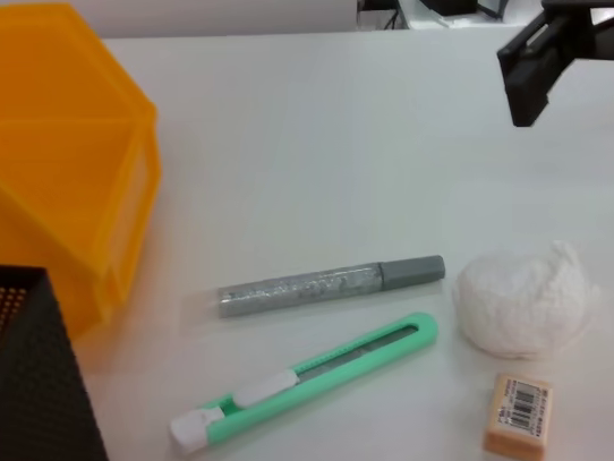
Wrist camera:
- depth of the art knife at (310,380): 29 cm
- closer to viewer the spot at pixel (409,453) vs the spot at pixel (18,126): the spot at pixel (409,453)
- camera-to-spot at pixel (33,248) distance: 26 cm
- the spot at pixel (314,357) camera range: 30 cm
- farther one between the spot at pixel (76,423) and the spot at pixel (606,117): the spot at pixel (606,117)
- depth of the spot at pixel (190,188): 42 cm
